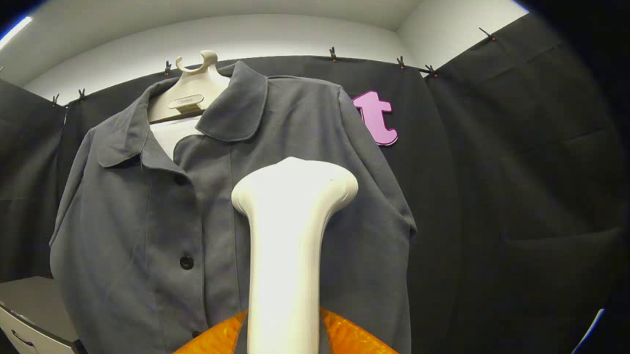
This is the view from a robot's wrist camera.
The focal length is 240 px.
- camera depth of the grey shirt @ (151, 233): 0.20 meters
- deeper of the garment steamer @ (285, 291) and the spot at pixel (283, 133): the spot at pixel (283, 133)
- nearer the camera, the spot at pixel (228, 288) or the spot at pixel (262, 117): the spot at pixel (228, 288)
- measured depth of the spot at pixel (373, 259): 0.20 meters
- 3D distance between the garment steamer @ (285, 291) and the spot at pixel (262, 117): 0.22 meters
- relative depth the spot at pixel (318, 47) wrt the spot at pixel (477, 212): 0.81 meters
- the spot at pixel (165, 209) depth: 0.21 meters
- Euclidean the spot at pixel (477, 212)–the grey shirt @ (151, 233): 1.17 meters
